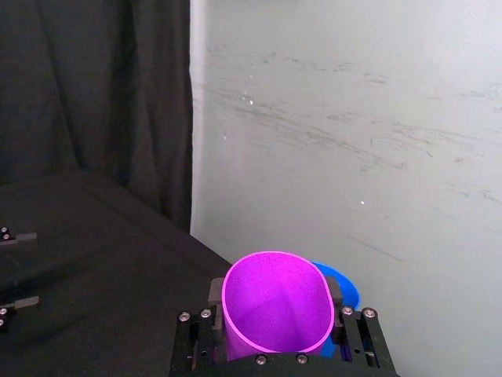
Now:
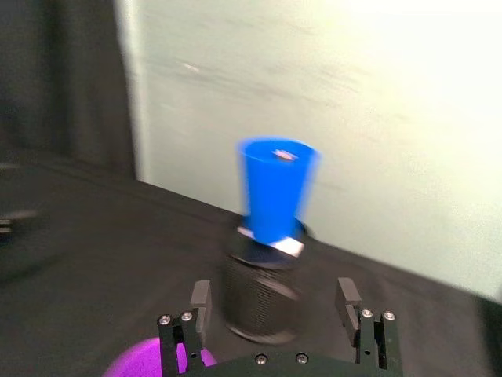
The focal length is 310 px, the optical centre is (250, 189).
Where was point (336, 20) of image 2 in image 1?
[420, 72]
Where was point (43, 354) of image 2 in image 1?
out of view
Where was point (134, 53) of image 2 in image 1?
[198, 81]
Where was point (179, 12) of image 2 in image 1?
[245, 46]
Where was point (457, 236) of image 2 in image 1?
out of view
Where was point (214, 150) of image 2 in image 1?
[266, 189]
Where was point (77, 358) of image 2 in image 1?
out of view
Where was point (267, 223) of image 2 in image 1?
out of view
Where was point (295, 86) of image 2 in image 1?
[360, 139]
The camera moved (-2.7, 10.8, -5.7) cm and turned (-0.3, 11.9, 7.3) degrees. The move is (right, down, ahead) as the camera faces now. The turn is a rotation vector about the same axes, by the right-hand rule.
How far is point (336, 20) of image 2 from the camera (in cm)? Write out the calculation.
Same point in image 1: (420, 72)
Lens distortion: small
Without the rotation = (420, 72) rotated by (0.3, -11.9, -7.3) degrees = (330, 64)
Disparity in y = 64 - 20 = 44 px
Pixels from centre = 64 - 189 = -125 px
Depth = (focal length * move down - pixels from centre * move ahead) / disparity = (310 * 10.8 - (-125) * (-5.7)) / 44 = (3348 - 712.5) / 44 = 2635.5 / 44 = 59.9 cm
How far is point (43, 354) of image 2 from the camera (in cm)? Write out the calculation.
Same point in image 1: out of view, so can't triangulate
Depth ~ 27.1 cm
